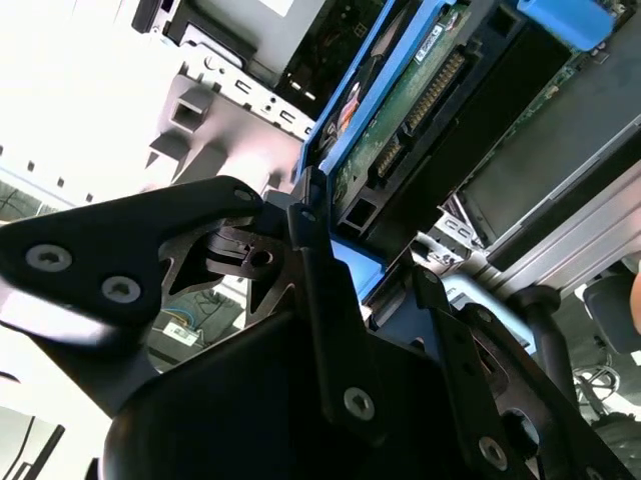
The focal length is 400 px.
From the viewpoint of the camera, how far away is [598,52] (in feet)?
1.300

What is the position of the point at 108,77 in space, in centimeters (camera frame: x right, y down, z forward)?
(-24.2, -18.5, 45.2)

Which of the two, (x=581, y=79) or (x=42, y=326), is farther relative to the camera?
(x=581, y=79)

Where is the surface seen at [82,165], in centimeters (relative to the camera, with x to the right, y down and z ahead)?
(-31.0, -9.5, 51.5)

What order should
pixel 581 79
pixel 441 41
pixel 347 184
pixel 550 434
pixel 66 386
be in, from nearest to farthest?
pixel 66 386, pixel 550 434, pixel 441 41, pixel 347 184, pixel 581 79

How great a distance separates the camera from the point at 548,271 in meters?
0.576

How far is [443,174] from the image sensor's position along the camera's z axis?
4.74 inches

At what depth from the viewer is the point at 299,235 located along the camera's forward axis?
10.8cm

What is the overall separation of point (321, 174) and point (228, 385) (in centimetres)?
10.3

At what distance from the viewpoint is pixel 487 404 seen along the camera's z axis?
3.26 inches

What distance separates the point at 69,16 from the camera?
419 millimetres

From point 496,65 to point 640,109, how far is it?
28.0cm

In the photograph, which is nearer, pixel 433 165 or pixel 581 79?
pixel 433 165

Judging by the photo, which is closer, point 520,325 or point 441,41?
point 441,41

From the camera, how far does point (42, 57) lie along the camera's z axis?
444mm

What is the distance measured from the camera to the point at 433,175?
0.396 ft

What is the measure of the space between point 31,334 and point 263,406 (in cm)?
3.9

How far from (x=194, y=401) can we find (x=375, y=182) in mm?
87

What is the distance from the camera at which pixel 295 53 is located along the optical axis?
293mm

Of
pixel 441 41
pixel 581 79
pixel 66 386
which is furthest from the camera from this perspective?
pixel 581 79

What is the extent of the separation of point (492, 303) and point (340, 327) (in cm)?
55.0

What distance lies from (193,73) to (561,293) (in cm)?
59.8

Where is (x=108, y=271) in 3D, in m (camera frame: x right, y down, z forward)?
(-0.037, 0.006, 0.070)
